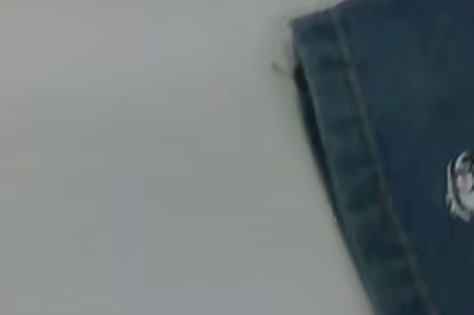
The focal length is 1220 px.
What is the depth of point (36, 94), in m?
0.434
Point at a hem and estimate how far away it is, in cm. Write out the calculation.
Position in the image: (337, 118)
Edge pixels: (365, 283), (417, 263)
Size in the image = sqrt((417 - 365)^2 + (283 - 263)^2) = 56 px
Actual size ≈ 1.9 cm
Depth = focal length * actual size / size in the image = 1220 * 1.9 / 56 = 41.4 cm
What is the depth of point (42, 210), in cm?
41.3
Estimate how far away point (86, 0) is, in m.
0.453
